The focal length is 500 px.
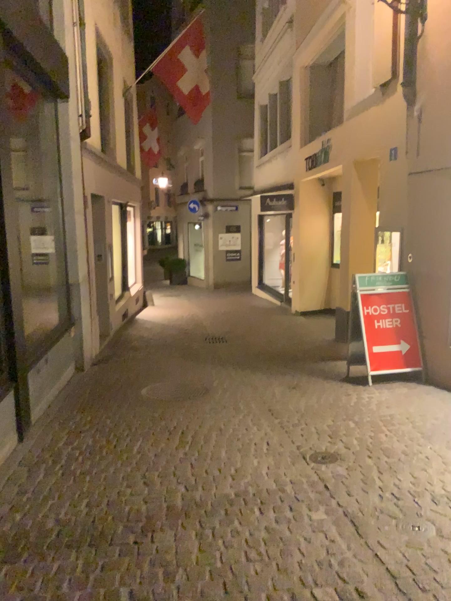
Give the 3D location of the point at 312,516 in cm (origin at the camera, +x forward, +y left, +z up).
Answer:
(279, -49, -124)

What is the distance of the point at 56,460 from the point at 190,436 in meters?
1.02

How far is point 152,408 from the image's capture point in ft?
15.4

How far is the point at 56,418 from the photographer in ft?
14.3

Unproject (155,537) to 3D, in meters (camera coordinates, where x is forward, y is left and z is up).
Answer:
(2.59, 0.36, -1.26)

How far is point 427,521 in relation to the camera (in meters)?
2.73

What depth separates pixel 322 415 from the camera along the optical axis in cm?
443

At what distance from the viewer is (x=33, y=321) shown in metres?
4.67

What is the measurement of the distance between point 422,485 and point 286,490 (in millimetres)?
837

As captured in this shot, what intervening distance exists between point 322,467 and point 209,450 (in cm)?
84

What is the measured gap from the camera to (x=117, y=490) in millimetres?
3094

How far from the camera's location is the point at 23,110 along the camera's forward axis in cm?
399

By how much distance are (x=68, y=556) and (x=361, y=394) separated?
10.9 ft

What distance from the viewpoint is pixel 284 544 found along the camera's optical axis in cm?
254

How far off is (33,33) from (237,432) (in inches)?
148

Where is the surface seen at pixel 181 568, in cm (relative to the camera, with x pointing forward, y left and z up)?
(235, 20, -128)

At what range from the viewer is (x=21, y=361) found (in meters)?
3.78
